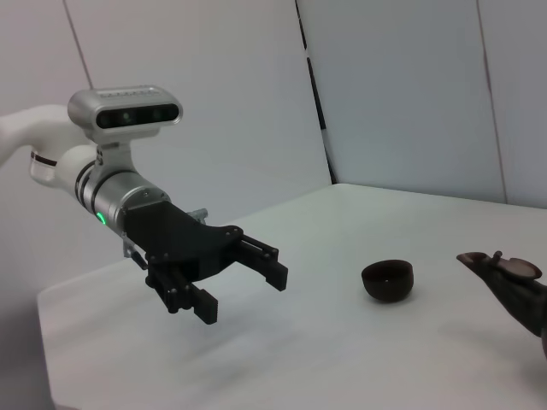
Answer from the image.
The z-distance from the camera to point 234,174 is 37.7 in.
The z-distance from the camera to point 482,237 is 24.5 in.
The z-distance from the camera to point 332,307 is 20.9 in.
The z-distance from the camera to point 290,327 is 20.2 in.
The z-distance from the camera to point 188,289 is 14.9 in.
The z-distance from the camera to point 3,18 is 29.3 in.
